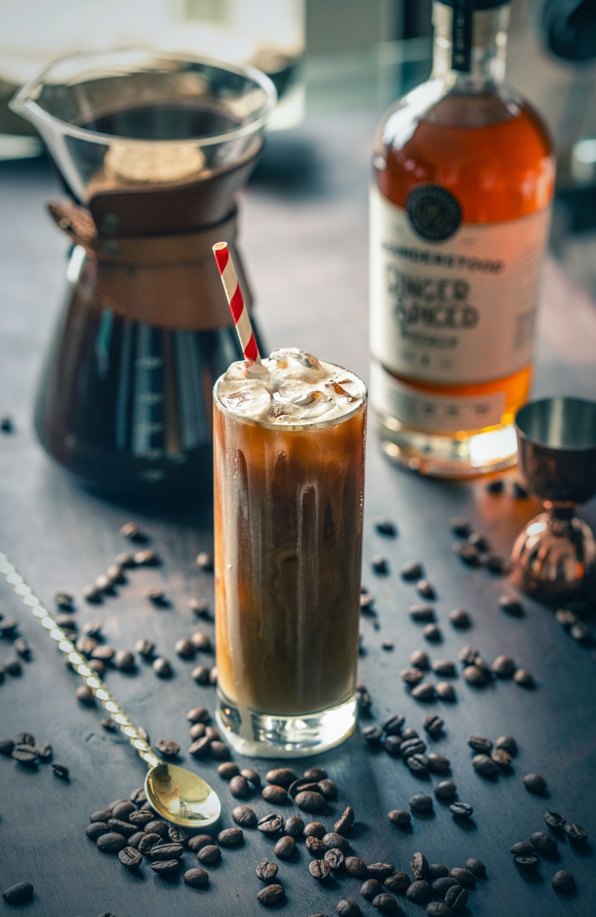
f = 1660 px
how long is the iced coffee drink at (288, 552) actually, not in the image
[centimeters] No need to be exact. 16 cm.
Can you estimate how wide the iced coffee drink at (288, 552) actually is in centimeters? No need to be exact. 6 cm.
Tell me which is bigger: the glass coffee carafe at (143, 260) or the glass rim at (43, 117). The glass coffee carafe.
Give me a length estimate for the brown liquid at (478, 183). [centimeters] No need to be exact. 15 cm.
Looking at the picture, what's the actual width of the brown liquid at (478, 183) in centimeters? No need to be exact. 8 cm.
